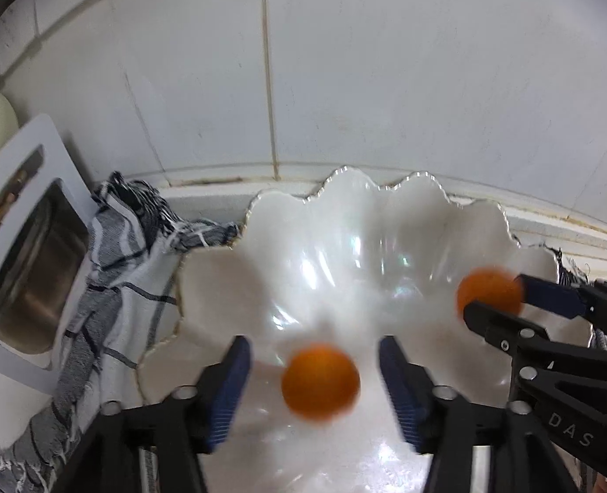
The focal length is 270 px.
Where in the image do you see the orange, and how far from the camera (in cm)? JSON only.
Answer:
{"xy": [321, 381], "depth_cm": 12.6}

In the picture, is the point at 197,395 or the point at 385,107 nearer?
the point at 197,395

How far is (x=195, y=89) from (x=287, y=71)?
0.07 meters

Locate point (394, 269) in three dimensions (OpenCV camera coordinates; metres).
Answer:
(0.069, 0.017, 0.197)

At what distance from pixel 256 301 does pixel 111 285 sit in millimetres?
138

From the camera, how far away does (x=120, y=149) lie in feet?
0.64

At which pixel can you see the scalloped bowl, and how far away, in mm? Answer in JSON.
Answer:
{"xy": [212, 281], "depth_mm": 145}

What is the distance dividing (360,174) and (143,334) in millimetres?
209

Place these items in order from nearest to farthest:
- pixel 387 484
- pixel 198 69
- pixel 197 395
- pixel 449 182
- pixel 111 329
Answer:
pixel 197 395 → pixel 387 484 → pixel 198 69 → pixel 111 329 → pixel 449 182

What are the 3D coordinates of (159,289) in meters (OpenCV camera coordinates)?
(-0.126, 0.035, 0.209)

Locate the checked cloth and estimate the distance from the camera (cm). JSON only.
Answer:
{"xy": [111, 272], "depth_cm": 19.0}

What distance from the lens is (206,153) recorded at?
20.6 cm

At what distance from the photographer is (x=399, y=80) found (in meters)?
0.15

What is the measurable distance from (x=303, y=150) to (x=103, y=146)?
0.618 feet

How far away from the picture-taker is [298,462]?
122mm

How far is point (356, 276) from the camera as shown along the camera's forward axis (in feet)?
0.63

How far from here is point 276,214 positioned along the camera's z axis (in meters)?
0.17

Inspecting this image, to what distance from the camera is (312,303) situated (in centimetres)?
18.1

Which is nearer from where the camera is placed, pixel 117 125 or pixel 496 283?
pixel 496 283

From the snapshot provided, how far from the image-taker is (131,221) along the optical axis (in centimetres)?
19.2
